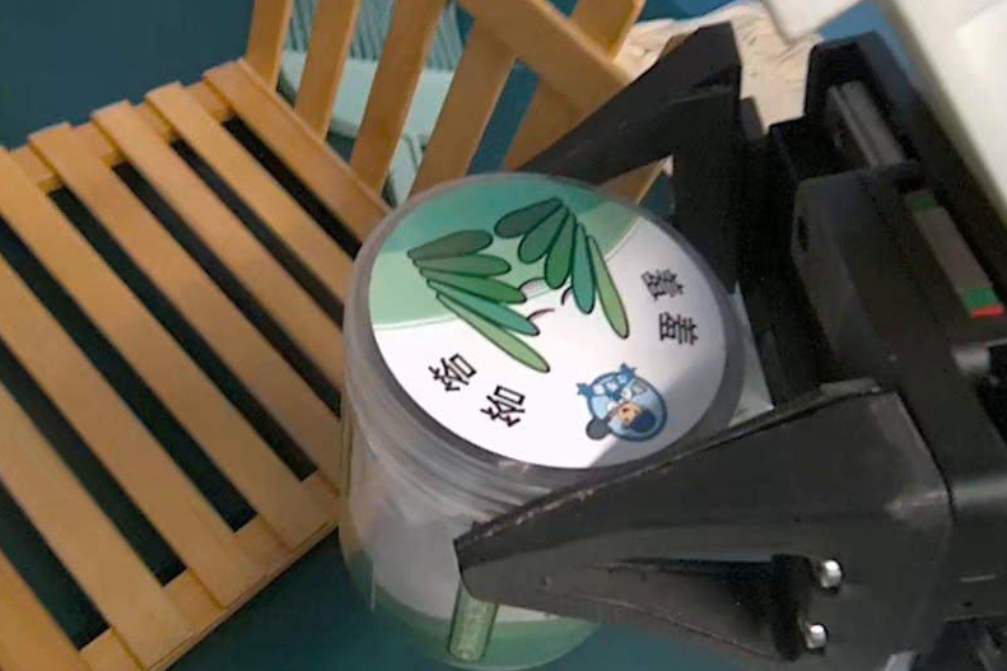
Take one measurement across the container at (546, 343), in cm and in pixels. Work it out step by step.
Physical size ≈ 10.5 cm
Edge pixels: (369, 603), (628, 206)
Size in pixels = √((628 - 369)² + (603 - 206)²) = 474 px
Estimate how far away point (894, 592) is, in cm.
13.9
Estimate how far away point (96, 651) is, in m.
0.266
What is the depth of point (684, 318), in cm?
17.6
